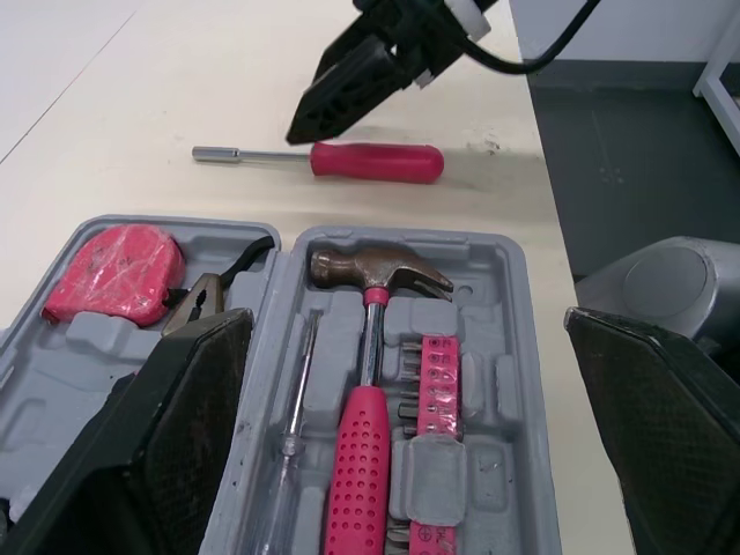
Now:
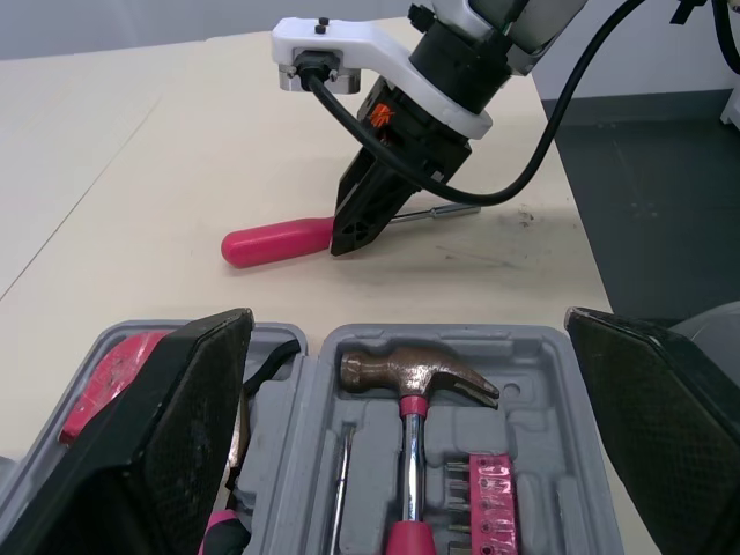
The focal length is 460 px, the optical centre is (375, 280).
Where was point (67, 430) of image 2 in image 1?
[49, 308]
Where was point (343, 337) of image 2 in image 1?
[315, 236]
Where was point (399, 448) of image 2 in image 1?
[361, 330]
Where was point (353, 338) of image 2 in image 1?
[324, 237]
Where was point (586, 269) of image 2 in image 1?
[543, 195]
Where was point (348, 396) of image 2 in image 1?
[316, 289]
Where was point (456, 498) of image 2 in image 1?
[408, 372]
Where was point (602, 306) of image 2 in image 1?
[553, 227]
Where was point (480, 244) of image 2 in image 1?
[448, 168]
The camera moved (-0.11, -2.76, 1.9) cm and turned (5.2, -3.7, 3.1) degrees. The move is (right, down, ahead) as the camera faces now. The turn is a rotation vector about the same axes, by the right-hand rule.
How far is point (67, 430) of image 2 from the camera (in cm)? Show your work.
Match in image 1: (49, 308)
Lens distortion: too large to triangulate
Depth ≈ 20.9 cm
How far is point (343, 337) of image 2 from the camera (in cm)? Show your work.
Match in image 1: (315, 236)
Lens distortion: small
Without the rotation = (315, 236) rotated by (-5.2, 3.7, -3.1) degrees = (344, 280)
Shift in y = 280 - 337 = -57 px
Pixels from centre = 280 - 280 = 0 px
Depth = (focal length × move down - pixels from centre × move ahead) / shift = (460 × (-2.76) - 0 × 1.9) / (-57) = (-1269.6 - 0) / (-57) = -1269.6 / (-57) = 22.3 cm
